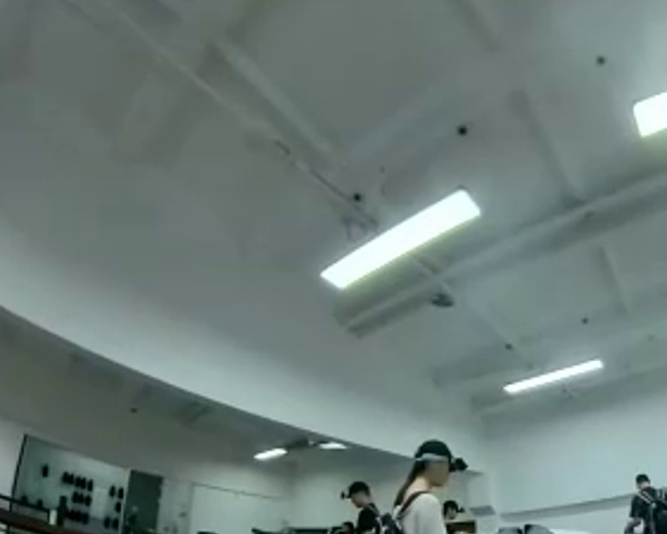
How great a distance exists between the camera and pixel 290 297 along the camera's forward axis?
13.032ft

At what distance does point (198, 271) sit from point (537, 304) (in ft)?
11.000

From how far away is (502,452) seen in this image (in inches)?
178.56

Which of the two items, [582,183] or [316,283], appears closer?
[582,183]

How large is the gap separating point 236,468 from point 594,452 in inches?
244.03

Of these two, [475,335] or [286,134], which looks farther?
[475,335]

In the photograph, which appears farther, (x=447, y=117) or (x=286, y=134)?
(x=286, y=134)

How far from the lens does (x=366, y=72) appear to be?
247.1cm

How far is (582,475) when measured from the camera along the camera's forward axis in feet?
11.113

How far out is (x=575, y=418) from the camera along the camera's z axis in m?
3.863

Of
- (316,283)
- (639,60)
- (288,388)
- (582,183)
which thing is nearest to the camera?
(639,60)

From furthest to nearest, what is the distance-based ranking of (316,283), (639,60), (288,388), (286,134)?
(316,283)
(288,388)
(286,134)
(639,60)

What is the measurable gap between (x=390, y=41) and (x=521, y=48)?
0.814 m

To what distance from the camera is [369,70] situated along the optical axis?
2456 millimetres

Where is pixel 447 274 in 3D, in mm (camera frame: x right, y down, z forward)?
(1019, 44, 3271)

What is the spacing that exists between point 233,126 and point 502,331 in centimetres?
324.7

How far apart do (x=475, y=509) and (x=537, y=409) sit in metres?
1.838

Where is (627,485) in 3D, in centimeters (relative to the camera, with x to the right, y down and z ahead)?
(342.9, 270.9, 284.9)

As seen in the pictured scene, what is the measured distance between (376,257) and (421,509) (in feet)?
5.043

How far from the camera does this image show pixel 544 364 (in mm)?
3646

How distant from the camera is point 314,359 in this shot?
3.806 meters

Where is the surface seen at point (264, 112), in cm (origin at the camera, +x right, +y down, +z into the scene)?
(-56.0, -114.1, 291.5)

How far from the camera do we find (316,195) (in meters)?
3.249
